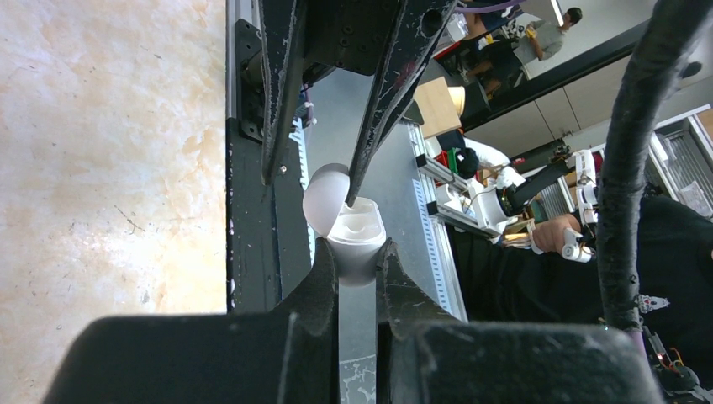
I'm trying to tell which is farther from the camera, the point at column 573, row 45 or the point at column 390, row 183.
the point at column 573, row 45
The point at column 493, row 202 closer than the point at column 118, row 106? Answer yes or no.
no
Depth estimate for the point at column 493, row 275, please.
1.007 m
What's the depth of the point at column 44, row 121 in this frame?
0.290 m
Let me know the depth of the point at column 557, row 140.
4.137 m
